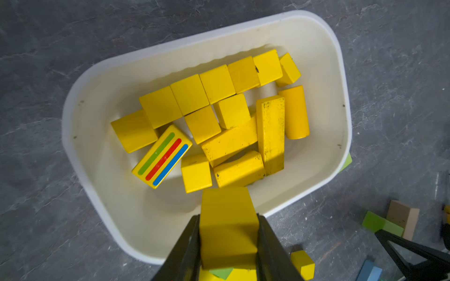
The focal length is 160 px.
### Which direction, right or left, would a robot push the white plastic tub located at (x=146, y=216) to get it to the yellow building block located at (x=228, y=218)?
right

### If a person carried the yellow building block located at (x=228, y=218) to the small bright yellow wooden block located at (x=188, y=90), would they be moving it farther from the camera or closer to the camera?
farther

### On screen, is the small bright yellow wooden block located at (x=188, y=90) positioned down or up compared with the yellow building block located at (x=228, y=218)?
up

